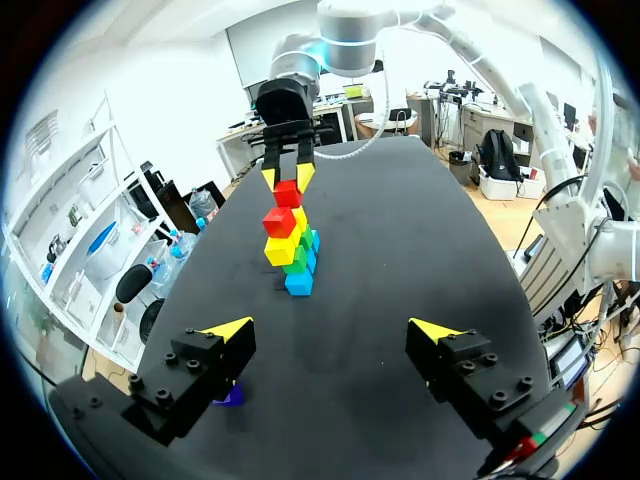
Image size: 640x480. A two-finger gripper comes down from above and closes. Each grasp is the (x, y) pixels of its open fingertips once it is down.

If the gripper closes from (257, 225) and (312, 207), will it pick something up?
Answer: Yes

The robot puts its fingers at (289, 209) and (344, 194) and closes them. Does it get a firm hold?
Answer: No

